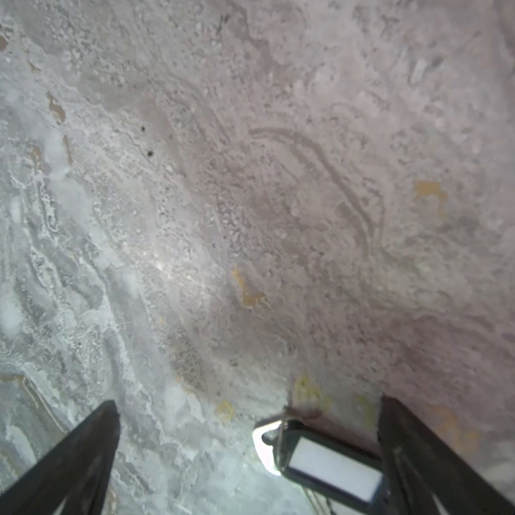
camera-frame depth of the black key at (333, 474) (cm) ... 10.6
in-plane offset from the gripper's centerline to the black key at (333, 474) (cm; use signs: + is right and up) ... [3.3, -2.9]
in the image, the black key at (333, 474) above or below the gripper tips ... below
